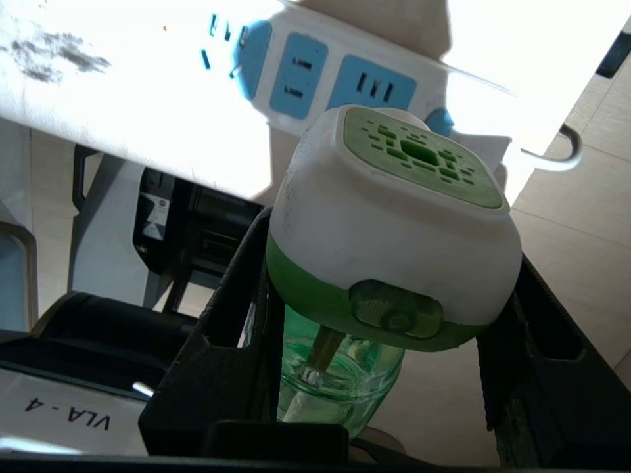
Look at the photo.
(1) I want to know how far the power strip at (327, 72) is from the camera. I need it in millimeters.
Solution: Roughly 214 millimeters
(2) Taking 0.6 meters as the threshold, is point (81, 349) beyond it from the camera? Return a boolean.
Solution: False
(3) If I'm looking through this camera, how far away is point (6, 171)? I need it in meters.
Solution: Roughly 1.157 meters
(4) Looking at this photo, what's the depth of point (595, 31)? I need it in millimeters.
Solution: Roughly 192 millimeters
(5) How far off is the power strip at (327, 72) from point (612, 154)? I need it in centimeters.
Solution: Roughly 107.9 centimeters
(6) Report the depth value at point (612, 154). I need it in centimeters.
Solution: Roughly 100.5 centimeters
